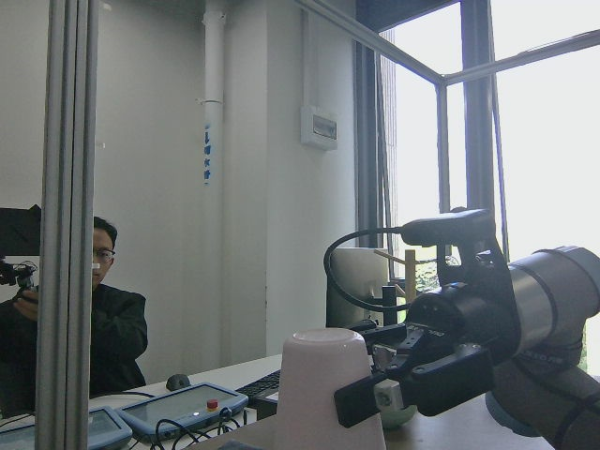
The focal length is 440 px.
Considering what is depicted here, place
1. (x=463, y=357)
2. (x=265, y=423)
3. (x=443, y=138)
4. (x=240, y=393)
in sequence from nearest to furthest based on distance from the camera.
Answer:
(x=463, y=357)
(x=265, y=423)
(x=240, y=393)
(x=443, y=138)

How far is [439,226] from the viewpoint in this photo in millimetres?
349

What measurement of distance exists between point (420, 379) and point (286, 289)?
2.454 metres

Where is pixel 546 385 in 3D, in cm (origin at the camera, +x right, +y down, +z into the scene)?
(21.4, 13.8, 37.8)

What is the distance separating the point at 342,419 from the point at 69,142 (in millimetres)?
549

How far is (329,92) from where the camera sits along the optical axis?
3.193 meters

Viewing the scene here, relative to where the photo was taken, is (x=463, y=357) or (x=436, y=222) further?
(x=436, y=222)

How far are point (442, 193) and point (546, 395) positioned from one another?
114.7 centimetres

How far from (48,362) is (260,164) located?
7.094 feet

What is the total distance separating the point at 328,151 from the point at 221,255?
1071 millimetres

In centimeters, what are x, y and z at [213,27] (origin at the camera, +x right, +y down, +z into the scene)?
(-58.2, -133.6, 291.2)

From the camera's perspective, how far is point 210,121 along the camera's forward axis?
282.6 cm

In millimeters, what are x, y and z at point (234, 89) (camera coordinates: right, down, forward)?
(-428, -901, 2845)

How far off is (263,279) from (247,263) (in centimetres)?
16.0

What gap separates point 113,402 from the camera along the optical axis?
123.7 centimetres

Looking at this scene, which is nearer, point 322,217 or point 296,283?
point 296,283

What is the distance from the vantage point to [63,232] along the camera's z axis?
60.3 centimetres

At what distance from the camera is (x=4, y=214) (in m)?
1.064

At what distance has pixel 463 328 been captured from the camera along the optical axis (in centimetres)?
32.2

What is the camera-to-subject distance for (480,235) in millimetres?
333

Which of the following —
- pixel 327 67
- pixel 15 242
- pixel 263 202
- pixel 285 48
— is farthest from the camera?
pixel 327 67

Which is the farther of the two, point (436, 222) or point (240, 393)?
point (240, 393)

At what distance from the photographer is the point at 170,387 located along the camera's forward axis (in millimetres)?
1368
